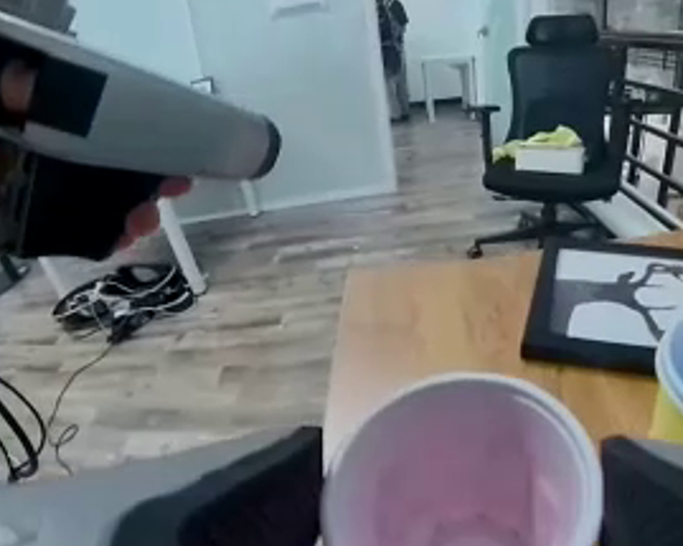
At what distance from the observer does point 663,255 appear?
0.271 m

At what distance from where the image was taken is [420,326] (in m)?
0.304

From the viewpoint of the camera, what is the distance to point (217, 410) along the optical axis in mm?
1370

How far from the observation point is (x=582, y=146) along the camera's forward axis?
4.642ft

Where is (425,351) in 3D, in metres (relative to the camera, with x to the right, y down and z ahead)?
(0.061, 0.060, 0.281)

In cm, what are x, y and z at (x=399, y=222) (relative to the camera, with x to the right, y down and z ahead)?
(34.2, -30.5, 227.3)

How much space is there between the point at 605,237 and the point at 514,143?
67.4 cm

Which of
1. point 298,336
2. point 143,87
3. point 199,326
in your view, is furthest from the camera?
point 199,326

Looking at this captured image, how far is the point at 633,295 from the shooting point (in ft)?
0.810

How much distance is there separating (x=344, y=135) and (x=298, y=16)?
2.641ft

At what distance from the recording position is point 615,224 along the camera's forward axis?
153.5 cm

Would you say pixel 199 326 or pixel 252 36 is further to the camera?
pixel 252 36

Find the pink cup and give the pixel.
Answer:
(450,504)

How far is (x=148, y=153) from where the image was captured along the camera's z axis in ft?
0.378

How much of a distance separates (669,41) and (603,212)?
3.012 feet

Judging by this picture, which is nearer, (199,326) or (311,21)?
(199,326)

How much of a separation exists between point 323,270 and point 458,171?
151.0 cm

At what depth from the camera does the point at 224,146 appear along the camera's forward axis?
125mm
